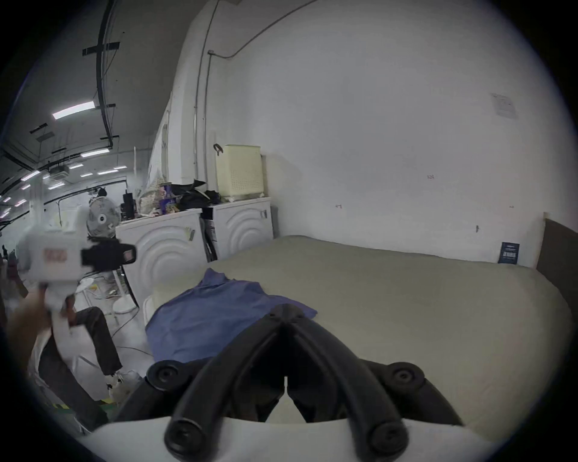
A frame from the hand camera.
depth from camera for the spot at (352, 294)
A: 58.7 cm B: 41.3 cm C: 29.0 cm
A
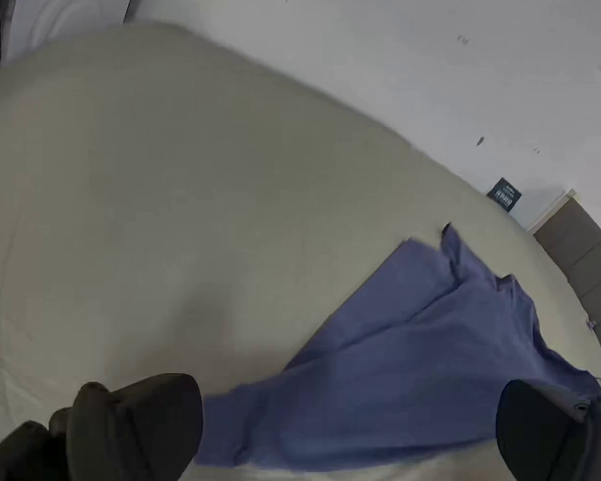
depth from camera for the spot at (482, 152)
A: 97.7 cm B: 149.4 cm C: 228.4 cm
A
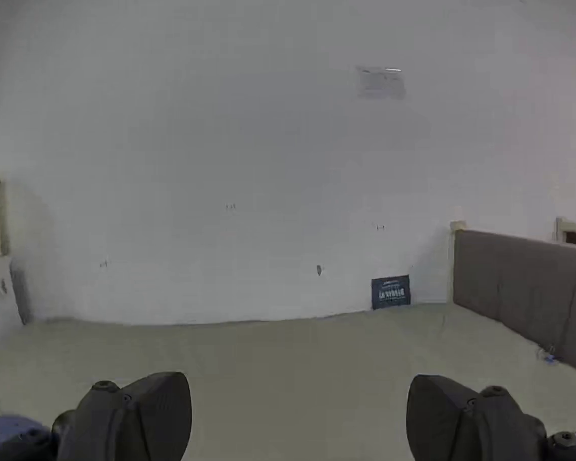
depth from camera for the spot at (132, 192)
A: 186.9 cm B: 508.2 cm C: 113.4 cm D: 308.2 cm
C
